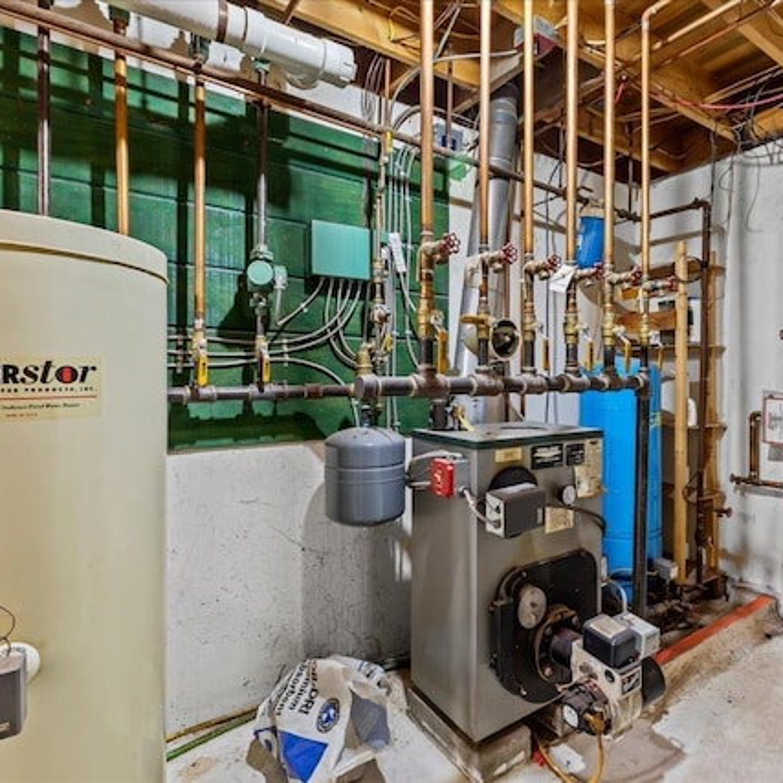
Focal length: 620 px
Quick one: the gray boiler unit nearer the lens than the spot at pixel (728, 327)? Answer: Yes.
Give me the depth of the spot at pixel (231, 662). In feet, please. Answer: 6.3 feet.
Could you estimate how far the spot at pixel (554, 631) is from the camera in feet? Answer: 5.8 feet.
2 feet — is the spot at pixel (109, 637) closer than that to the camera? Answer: No.
